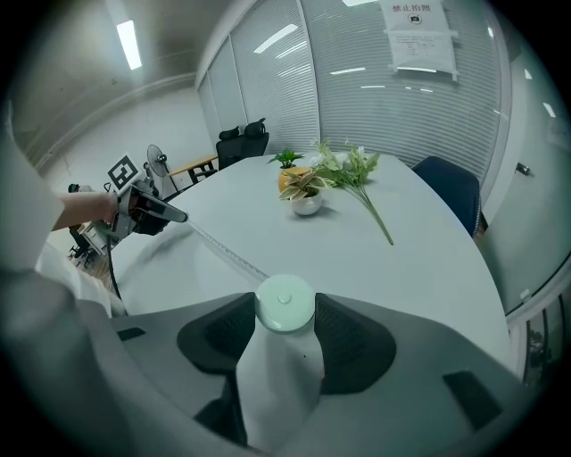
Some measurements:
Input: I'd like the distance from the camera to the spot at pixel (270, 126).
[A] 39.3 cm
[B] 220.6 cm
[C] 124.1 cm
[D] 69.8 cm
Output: C
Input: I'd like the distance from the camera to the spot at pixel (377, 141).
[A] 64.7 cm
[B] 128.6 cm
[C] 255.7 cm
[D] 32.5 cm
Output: A
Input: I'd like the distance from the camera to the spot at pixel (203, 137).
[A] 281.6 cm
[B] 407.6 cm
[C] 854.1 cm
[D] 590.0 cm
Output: A
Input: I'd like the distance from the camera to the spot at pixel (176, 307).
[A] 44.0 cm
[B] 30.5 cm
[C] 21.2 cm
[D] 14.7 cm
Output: D
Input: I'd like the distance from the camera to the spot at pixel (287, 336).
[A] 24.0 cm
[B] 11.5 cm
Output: B
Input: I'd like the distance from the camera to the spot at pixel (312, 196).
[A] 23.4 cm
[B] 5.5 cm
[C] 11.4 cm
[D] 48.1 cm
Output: A
